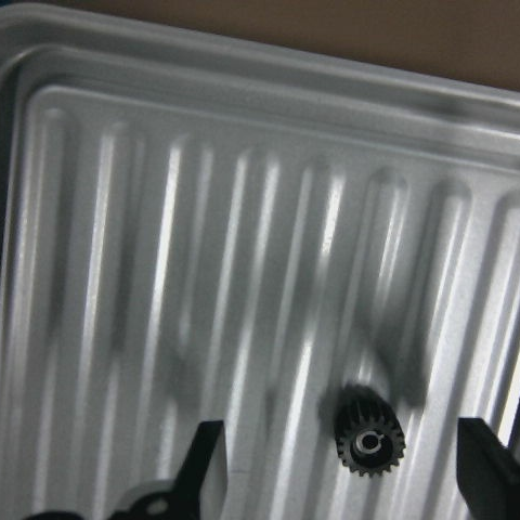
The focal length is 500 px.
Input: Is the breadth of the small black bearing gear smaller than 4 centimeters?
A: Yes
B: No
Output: A: Yes
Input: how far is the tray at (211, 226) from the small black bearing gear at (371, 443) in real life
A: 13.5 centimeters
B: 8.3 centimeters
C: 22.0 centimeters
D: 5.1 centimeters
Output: B: 8.3 centimeters
